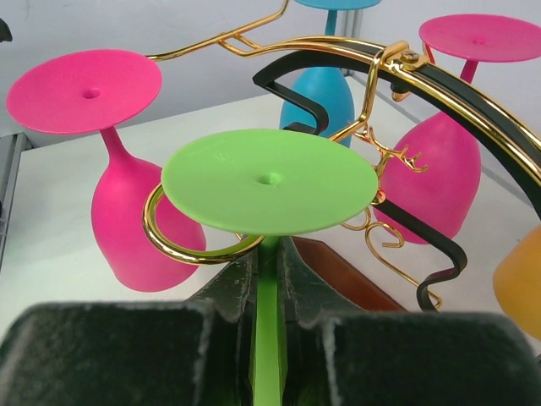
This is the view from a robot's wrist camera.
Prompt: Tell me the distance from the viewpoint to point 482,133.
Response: The camera is 6.3 inches from point 482,133.

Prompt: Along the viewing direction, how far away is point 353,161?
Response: That's 5.0 inches.

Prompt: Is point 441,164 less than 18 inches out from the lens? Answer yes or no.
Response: yes

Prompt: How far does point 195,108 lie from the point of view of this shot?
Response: It's roughly 29.4 inches from the lens.

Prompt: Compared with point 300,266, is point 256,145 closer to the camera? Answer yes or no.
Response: no

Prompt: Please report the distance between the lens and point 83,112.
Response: Maybe 6.2 inches.

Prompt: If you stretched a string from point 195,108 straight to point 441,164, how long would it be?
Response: They're about 23.7 inches apart.

